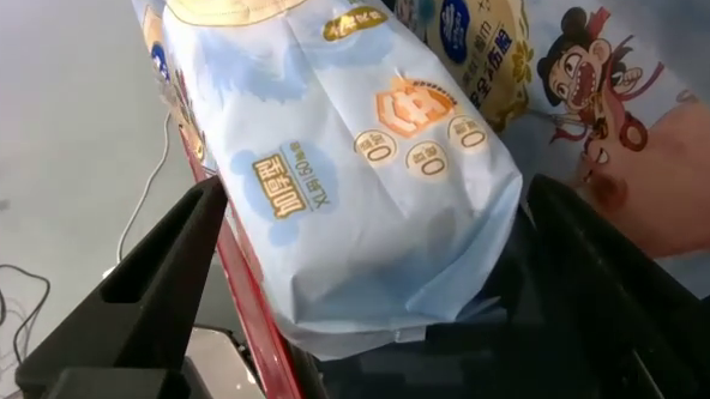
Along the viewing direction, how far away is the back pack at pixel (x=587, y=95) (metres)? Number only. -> 0.136
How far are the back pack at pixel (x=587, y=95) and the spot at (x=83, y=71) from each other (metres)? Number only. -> 1.545
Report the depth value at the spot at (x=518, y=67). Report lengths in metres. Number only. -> 0.163
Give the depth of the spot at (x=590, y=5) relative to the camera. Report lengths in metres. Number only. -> 0.127
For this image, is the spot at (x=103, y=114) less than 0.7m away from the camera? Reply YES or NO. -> NO
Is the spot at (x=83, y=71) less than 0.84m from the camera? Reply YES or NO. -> NO
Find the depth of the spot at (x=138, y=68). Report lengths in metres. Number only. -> 1.295
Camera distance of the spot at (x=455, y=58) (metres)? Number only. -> 0.202
